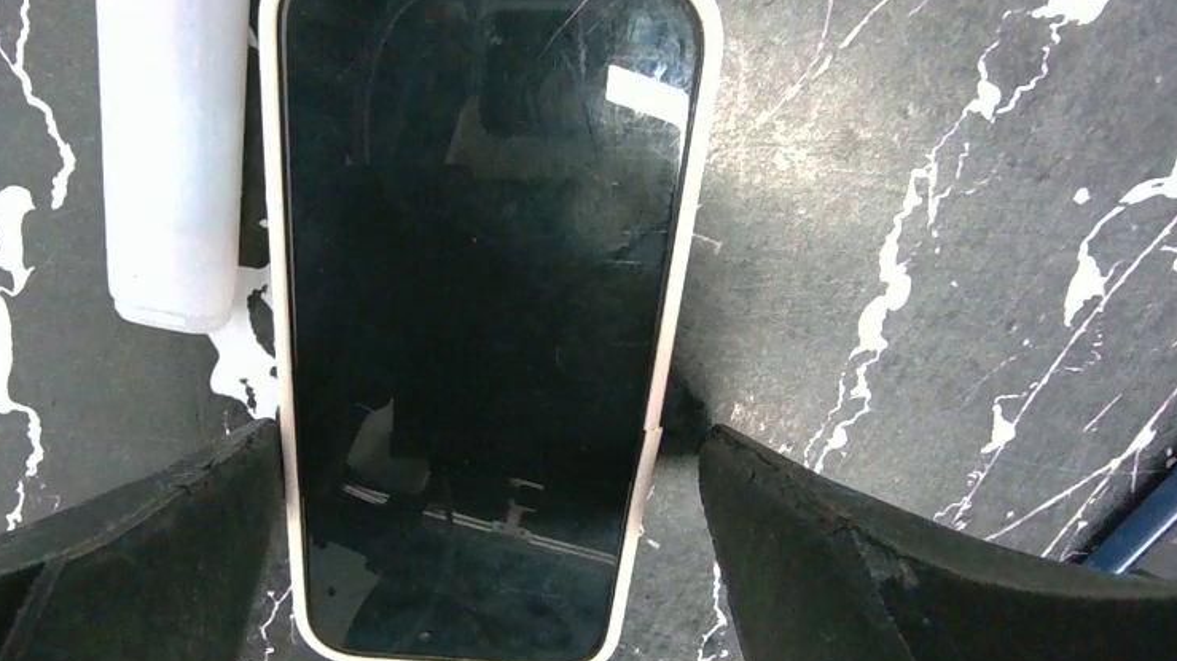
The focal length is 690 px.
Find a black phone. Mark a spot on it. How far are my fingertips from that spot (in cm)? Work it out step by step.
Where the fingertips would meet: pixel (490, 439), depth ≈ 14.9 cm
Black phone: pixel (488, 96), depth ≈ 11.4 cm
Forward = object depth - fingertip depth = 11.4 - 14.9 = -3.5 cm
Right of the fingertips ≈ 0.0 cm
Down from the fingertips ≈ -6.1 cm
Distance = sqrt(forward^2 + right^2 + down^2) = sqrt((-3.5)^2 + 0.0^2 + (-6.1)^2) = 7.0 cm
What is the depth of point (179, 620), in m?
0.100
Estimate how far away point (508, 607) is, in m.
0.154
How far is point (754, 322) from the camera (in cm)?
14.0
